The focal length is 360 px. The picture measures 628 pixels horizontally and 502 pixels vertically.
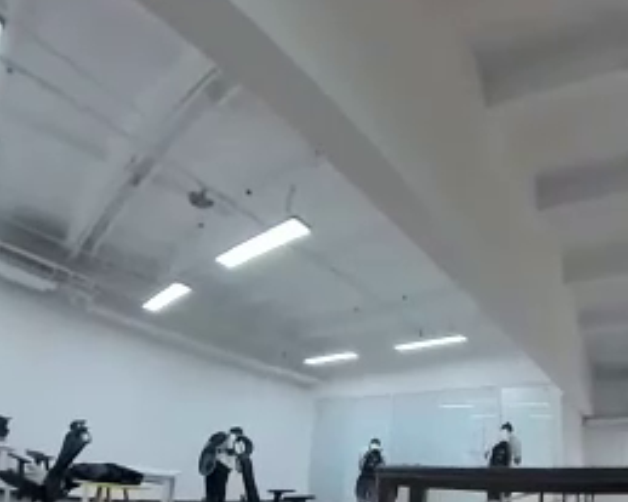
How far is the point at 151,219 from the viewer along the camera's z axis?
16.016 feet

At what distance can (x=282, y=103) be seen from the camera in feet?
4.699

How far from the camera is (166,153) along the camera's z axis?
383.5 cm

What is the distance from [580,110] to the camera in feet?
8.328

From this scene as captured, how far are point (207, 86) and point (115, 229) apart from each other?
9.415 feet

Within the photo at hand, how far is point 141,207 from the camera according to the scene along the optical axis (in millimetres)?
4689

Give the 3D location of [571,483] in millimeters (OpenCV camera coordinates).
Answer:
(687, 627, 701)

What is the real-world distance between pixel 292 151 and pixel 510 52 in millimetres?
2025

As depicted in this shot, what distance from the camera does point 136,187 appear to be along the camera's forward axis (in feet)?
14.211

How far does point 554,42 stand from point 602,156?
126.4 centimetres

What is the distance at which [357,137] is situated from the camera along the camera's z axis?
4.894ft

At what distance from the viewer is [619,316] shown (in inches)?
163.53

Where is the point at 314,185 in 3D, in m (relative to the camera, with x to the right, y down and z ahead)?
(-0.010, -0.665, 3.980)

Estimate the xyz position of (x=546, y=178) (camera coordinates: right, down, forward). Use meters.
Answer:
(2.190, -0.850, 3.236)

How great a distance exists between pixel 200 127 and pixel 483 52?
7.943 feet

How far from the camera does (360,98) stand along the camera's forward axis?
1.509m
